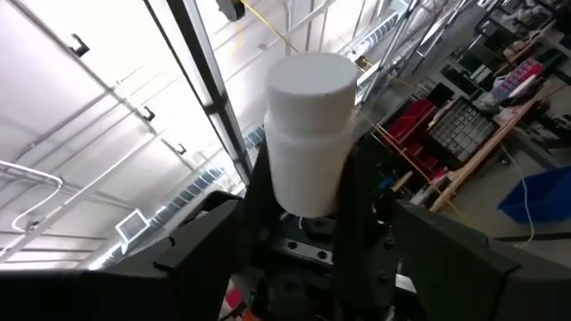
- farther of the spot at (246, 44) and the spot at (426, 102): the spot at (426, 102)
- depth reading for the spot at (162, 174): 367 centimeters
- deeper of the spot at (234, 150) and the spot at (374, 39): the spot at (374, 39)
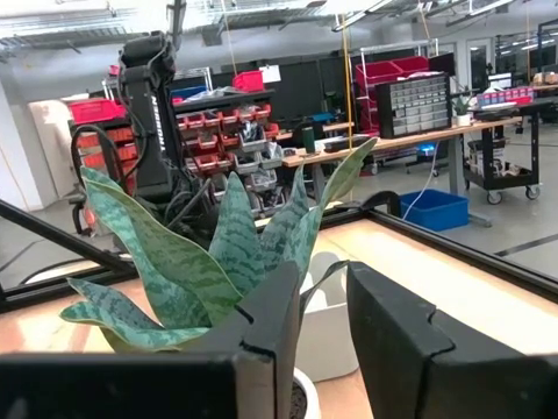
- farther of the spot at (495, 229) and the spot at (386, 248): the spot at (495, 229)
- depth reading for the spot at (171, 196): 60 centimeters
- deeper of the spot at (536, 346) and the spot at (217, 151): the spot at (217, 151)
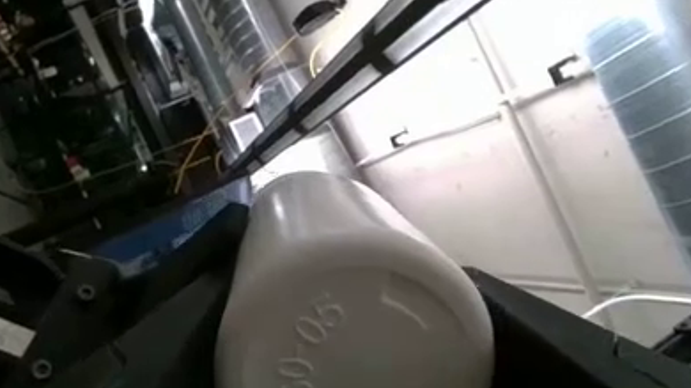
- farther of the spot at (496, 259) and the spot at (504, 330): the spot at (496, 259)
- depth reading for the spot at (582, 256): 284 centimeters
- deeper of the spot at (690, 372) and the spot at (615, 84): the spot at (615, 84)
